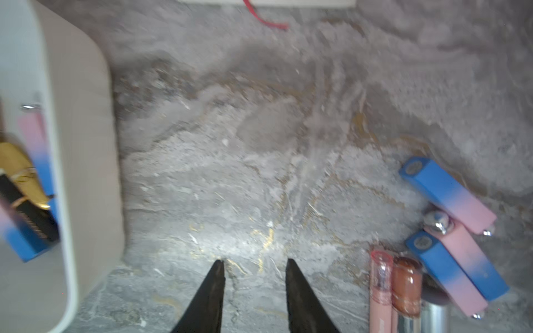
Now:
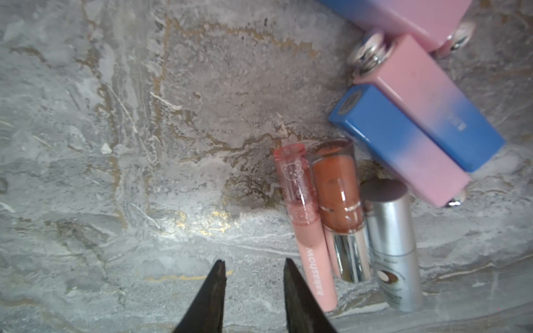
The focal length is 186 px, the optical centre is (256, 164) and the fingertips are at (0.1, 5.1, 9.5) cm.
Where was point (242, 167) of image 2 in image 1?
[346, 255]
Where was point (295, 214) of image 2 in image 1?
[376, 294]
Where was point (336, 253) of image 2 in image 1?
[397, 328]
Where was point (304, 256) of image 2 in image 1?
[376, 324]
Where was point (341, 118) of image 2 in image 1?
[417, 251]
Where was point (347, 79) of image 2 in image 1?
[419, 225]
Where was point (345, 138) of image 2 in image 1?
[417, 260]
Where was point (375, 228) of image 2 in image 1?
[425, 318]
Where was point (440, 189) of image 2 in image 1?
[470, 305]
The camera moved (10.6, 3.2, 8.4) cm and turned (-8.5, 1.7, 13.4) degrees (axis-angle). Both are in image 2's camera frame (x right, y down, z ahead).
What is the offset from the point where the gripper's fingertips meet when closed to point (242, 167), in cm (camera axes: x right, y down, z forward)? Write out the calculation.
Same point in image 1: (346, 255)
Lens distortion: small
Without the rotation = (346, 255) rotated by (8.5, -1.7, -13.4) degrees = (349, 201)
Shift in x = 349 - 242 = 107 px
Pixels from centre = 349 - 256 = 93 px
Depth = (focal length · move right - pixels from centre · move ahead) / shift = (186 · 10.6 - 93 · 8.4) / 107 = (1971.6 - 781.2) / 107 = 1190.4 / 107 = 11.1 cm
Right of the camera = (x - centre x) · depth / focal length = (242 - 256) · 11.1 / 186 = -0.8 cm
Down from the camera = (y - centre y) · depth / focal length = (167 - 164) · 11.1 / 186 = 0.2 cm
Offset = (right, down, depth) - fingertips = (-0.8, 0.2, 11.1) - (0.1, 5.1, 9.5) = (-0.9, -4.9, 1.6) cm
Between the fingers? no
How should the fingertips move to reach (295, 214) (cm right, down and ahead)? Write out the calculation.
Same point in image 1: (376, 294)
Lens distortion: small
Without the rotation = (376, 294) rotated by (8.5, -1.7, -13.4) degrees = (381, 228)
Shift in x = 381 - 295 = 86 px
Pixels from centre = 381 - 256 = 125 px
Depth = (focal length · move right - pixels from centre · move ahead) / shift = (186 · 10.6 - 125 · 8.4) / 86 = (1971.6 - 1050) / 86 = 921.6 / 86 = 10.7 cm
Right of the camera ≈ 2.3 cm
Down from the camera ≈ 2.7 cm
Offset = (right, down, depth) - fingertips = (2.3, 2.7, 10.7) - (0.1, 5.1, 9.5) = (2.2, -2.4, 1.2) cm
Between the fingers? no
